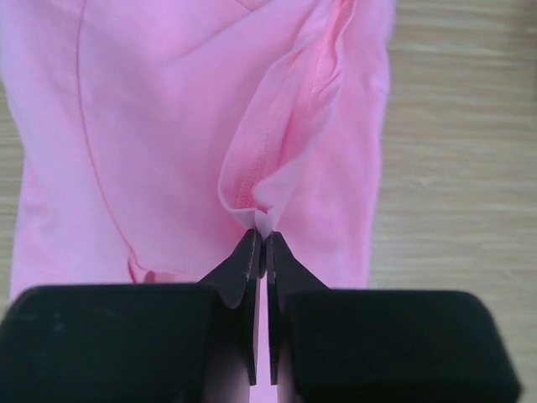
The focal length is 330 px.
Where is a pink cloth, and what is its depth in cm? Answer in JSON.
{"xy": [183, 123], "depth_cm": 18.6}
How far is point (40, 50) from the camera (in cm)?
17.8
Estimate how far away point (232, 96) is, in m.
0.187
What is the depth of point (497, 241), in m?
0.236
